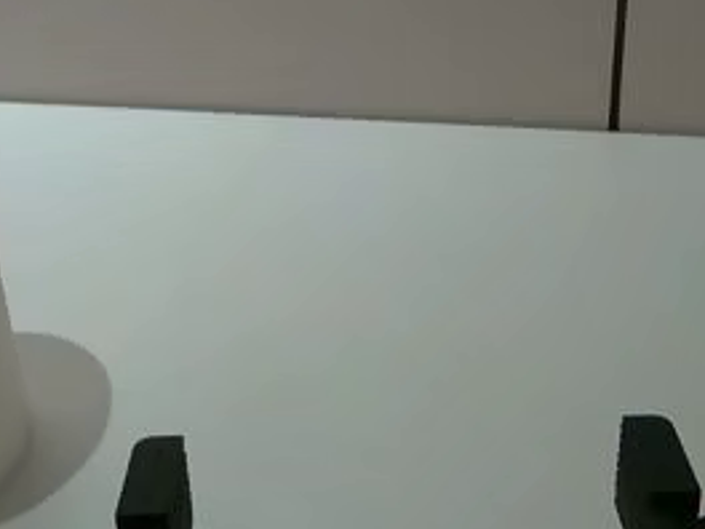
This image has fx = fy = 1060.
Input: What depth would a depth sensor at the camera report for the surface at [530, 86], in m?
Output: 0.490 metres
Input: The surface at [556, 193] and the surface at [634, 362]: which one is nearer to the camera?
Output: the surface at [634, 362]
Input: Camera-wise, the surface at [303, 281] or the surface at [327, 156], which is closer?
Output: the surface at [303, 281]
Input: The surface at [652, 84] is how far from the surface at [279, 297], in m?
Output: 0.199 metres
